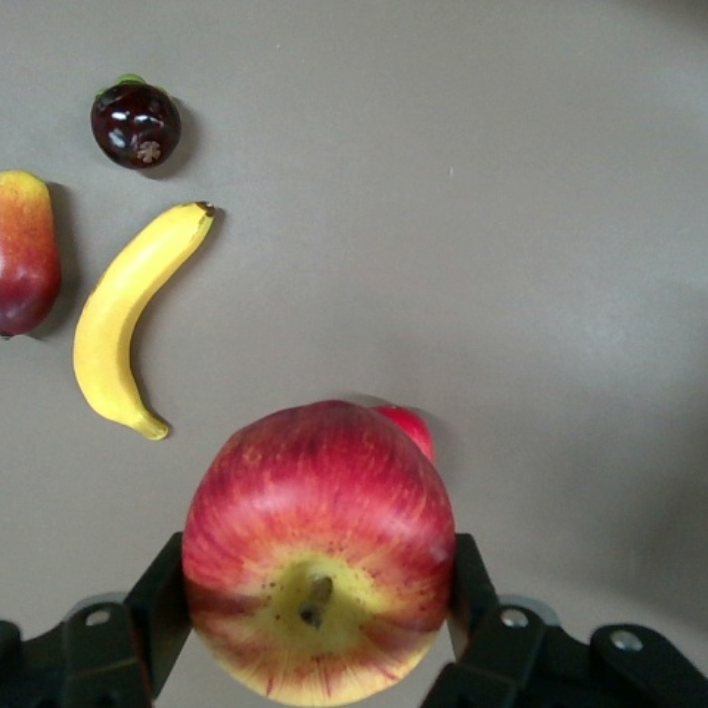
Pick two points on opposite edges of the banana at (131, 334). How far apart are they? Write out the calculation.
Actual size ≈ 16.1 cm
Edge pixels: (113, 420), (156, 217)
Size in pixels = √((156 − 113)² + (420 − 217)²) = 208 px
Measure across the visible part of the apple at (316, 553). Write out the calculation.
Actual size ≈ 6.5 cm
Edge pixels: (183, 553), (453, 553)
Size in pixels = 453 − 183 = 270 px
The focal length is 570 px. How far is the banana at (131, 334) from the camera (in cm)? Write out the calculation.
Distance from the camera = focal length × actual size ÷ size in pixels = 570 × 16.1 ÷ 208 = 44.1 cm
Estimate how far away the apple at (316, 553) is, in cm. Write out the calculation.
Distance from the camera = focal length × actual size ÷ size in pixels = 570 × 6.5 ÷ 270 = 13.7 cm
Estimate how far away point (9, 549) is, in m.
0.493
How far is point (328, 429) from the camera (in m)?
0.145
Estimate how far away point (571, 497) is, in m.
0.478
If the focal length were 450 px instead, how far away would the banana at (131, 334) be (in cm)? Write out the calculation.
Distance from the camera = focal length × actual size ÷ size in pixels = 450 × 16.1 ÷ 208 = 34.8 cm
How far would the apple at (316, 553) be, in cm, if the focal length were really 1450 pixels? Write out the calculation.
Distance from the camera = focal length × actual size ÷ size in pixels = 1450 × 6.5 ÷ 270 = 34.9 cm
